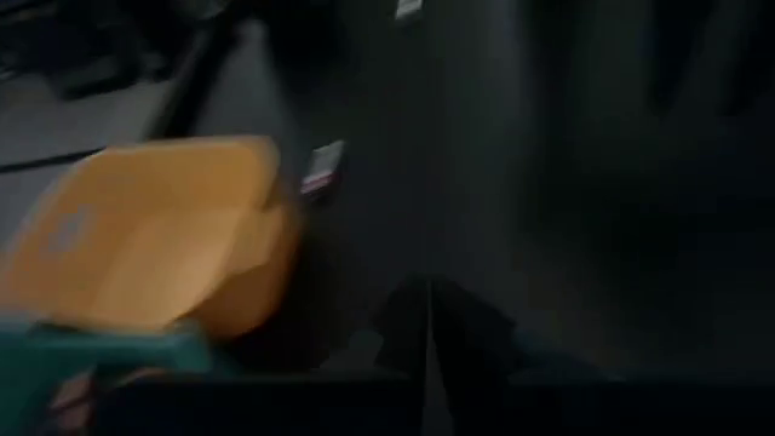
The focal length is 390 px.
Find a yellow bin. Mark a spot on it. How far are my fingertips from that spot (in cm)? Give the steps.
Where the fingertips would meet: at (426, 290), depth ≈ 11.0 cm
Yellow bin: at (158, 241), depth ≈ 27.6 cm
Forward = object depth − fingertip depth = 27.6 − 11.0 = 16.6 cm
Right of the fingertips ≈ -17.5 cm
Down from the fingertips ≈ -0.5 cm
Total distance = √(forward² + right² + down²) = √(16.6² + (-17.5)² + (-0.5)²) = 24.1 cm
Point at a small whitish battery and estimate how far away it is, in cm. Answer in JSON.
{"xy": [327, 155], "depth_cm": 28.2}
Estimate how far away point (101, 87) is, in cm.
227.8
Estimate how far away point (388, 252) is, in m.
0.227
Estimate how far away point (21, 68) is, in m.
2.708
